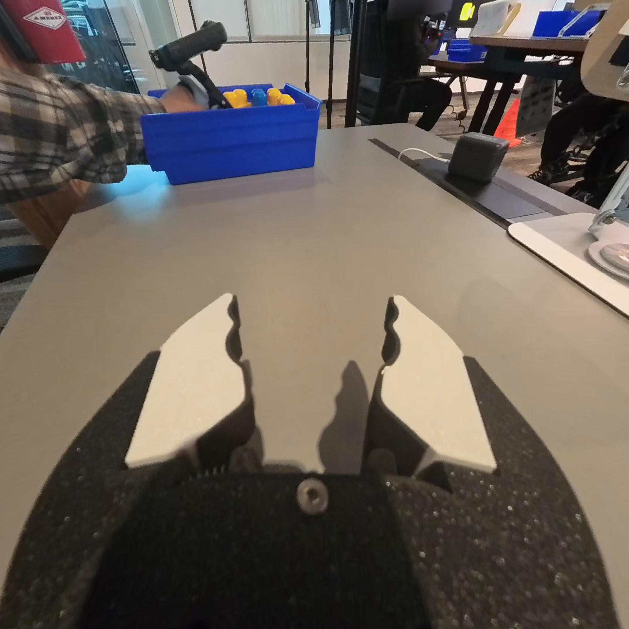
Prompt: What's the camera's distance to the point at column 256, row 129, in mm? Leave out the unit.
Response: 437

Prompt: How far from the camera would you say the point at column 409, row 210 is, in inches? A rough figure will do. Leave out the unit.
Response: 16

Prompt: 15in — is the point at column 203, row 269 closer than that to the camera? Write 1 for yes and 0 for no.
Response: 1

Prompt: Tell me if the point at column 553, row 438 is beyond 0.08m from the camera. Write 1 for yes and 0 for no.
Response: 1

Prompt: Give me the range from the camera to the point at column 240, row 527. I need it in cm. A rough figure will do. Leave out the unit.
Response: 5

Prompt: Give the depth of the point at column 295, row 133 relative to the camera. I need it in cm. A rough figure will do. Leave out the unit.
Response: 46

